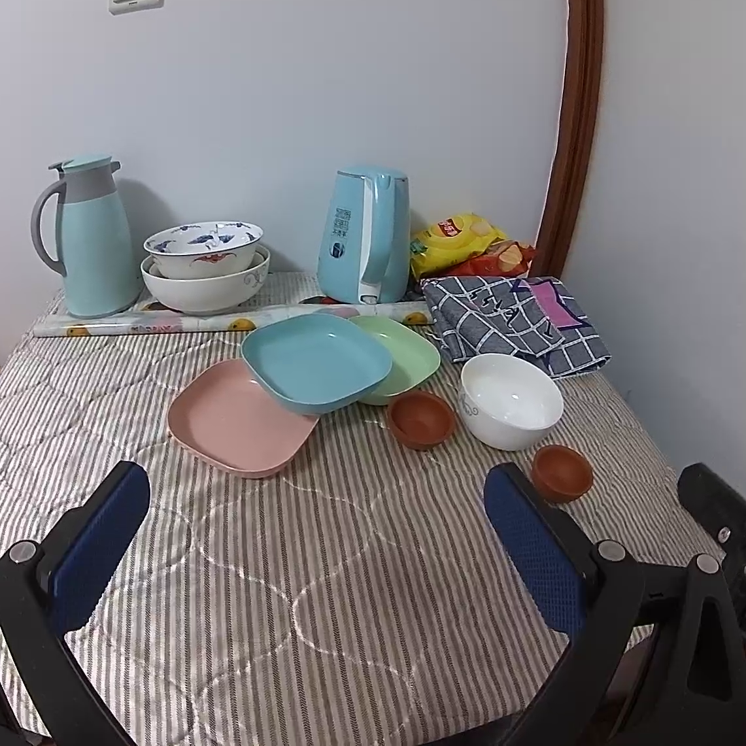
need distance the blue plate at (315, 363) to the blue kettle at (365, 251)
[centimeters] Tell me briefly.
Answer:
About 19.8 cm apart.
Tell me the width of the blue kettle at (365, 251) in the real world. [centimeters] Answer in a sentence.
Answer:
I'd estimate 12.8 cm.
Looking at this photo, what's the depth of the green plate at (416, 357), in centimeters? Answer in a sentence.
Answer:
That's 50.3 cm.
